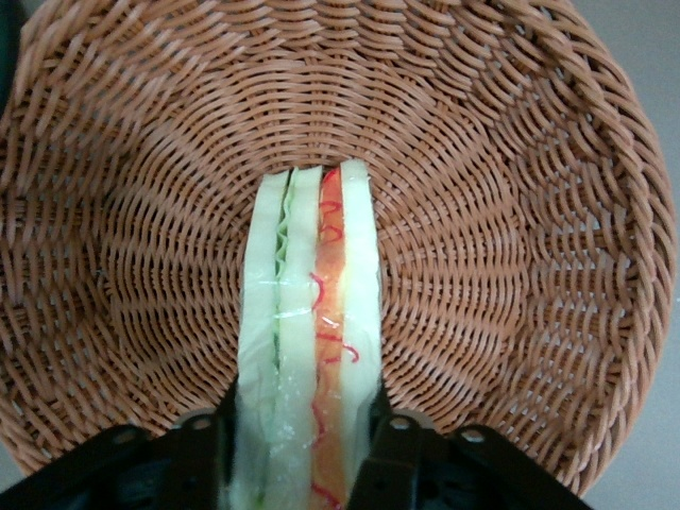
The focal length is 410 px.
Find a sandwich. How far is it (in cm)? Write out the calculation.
Pixel: (313, 352)
Edge pixels: (240, 331), (380, 340)
Size in the image = √((380 - 240)² + (340 - 331)²) = 140 px
True size ≈ 4.8 cm
Depth = focal length × true size / size in the image = 410 × 4.8 / 140 = 14.1 cm
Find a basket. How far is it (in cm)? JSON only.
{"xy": [510, 213], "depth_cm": 20.1}
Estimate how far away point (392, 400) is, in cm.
21.7
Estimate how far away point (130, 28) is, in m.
0.163
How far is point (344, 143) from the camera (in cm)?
19.5
